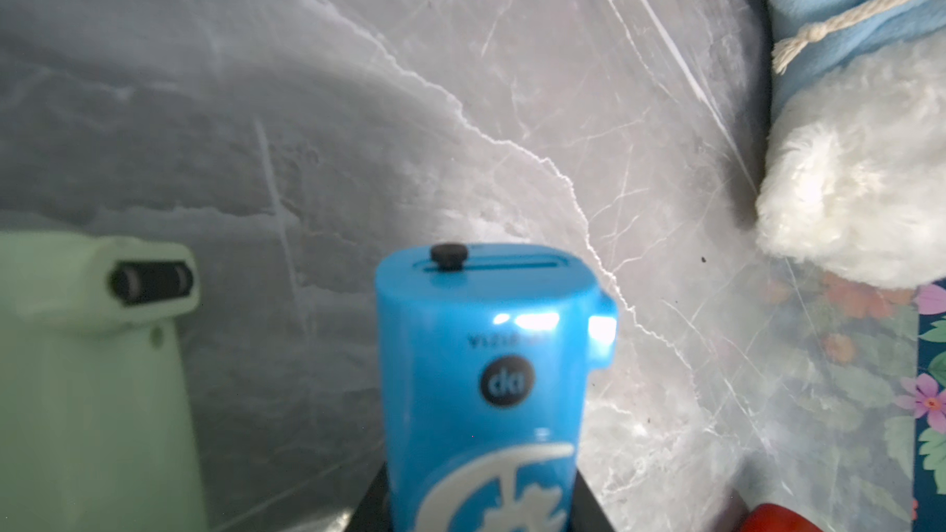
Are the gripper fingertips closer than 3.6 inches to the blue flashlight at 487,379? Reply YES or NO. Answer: YES.
